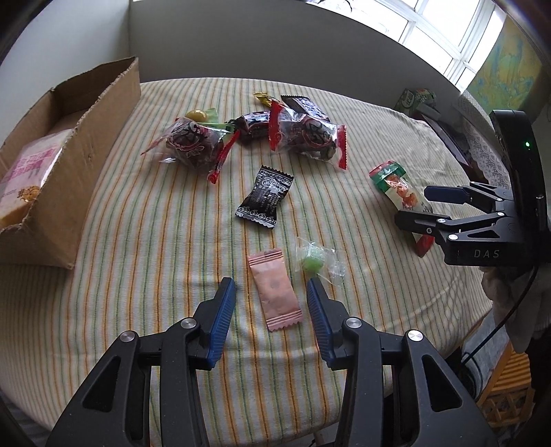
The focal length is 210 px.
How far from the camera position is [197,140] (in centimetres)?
14.2

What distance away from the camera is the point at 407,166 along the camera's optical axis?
0.804 feet

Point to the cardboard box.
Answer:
(86,137)

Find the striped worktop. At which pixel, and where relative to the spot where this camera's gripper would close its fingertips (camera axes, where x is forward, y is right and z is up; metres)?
(155, 220), offset (0.001, -0.080, 0.040)

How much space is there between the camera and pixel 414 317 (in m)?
0.133

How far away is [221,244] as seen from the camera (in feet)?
0.441

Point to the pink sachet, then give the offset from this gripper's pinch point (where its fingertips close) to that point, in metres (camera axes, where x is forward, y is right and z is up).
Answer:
(274,290), offset (-0.007, 0.002, -0.002)

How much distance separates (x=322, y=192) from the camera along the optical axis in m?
0.178

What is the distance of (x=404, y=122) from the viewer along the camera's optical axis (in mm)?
334

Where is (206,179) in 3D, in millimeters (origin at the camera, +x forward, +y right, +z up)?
(160, -52, 39)

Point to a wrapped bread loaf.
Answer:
(24, 172)

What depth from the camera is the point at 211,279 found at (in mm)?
122

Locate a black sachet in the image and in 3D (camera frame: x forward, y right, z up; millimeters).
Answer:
(265, 196), at (149, -4, 23)

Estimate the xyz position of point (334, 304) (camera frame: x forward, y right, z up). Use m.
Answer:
(0.090, 0.029, -0.035)

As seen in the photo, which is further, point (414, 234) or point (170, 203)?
point (414, 234)

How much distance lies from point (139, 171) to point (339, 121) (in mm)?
254

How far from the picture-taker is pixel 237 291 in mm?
122

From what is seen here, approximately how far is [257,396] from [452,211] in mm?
317

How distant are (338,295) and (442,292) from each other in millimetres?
126

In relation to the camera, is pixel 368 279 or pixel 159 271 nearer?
pixel 159 271

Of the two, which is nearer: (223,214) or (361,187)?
(223,214)
